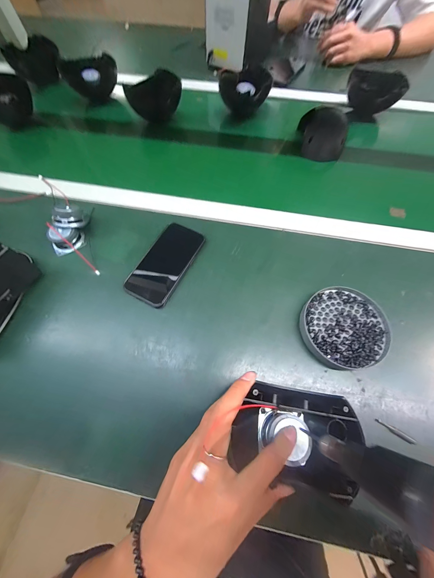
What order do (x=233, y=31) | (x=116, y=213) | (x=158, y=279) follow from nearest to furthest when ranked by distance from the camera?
(x=158, y=279), (x=116, y=213), (x=233, y=31)

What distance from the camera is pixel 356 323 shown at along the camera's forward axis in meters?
0.31

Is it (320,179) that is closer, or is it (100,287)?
(100,287)

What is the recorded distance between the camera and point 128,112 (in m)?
0.65

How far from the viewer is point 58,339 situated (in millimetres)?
318

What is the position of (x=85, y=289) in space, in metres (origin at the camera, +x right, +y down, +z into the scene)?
(-0.203, 0.001, 0.341)

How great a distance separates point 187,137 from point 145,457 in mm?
707

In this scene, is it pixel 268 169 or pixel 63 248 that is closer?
pixel 63 248

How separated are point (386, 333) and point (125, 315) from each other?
370mm

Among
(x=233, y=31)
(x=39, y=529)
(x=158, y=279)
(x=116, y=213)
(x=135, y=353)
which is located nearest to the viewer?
(x=135, y=353)

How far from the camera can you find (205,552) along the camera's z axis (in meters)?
0.16

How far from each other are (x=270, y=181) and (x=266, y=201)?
0.269ft

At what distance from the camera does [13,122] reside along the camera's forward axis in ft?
1.68

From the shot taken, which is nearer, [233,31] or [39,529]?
[233,31]

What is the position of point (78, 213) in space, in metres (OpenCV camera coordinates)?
(-0.236, -0.130, 0.377)

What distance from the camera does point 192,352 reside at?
0.31 m

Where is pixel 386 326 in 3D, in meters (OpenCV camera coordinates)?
(0.235, 0.052, 0.306)

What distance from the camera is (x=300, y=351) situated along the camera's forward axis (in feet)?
1.01

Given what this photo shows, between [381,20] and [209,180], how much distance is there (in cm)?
82.3

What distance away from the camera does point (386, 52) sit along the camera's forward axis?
0.67 m

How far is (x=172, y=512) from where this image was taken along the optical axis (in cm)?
17.3

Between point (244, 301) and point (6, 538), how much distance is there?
4.120 feet

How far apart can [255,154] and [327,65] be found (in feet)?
1.03
